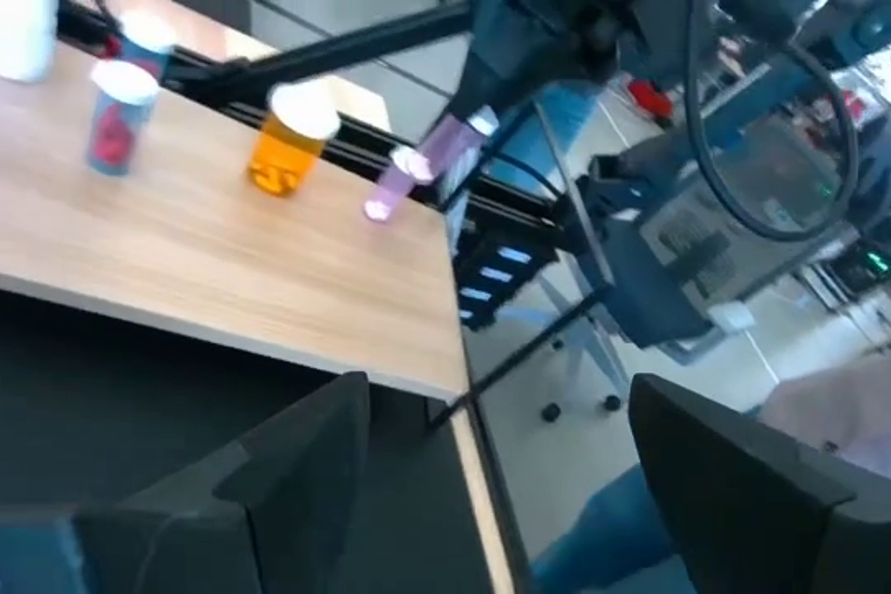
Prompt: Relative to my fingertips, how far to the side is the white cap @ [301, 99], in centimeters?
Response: From here, 11.4 cm left.

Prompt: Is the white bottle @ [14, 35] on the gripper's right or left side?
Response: It's left for the white bottle @ [14, 35].

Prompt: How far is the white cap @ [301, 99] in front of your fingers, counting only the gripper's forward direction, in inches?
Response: That'd be 11.2 in.

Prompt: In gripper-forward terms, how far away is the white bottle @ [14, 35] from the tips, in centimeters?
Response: 23.2 cm in the pointing direction.

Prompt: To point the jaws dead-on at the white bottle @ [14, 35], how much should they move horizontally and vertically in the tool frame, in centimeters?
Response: Move the gripper 25.7 cm left and 9.4 cm up.

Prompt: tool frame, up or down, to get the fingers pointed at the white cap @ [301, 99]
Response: In the gripper frame, pointing straight at the white cap @ [301, 99] requires the gripper to move up.

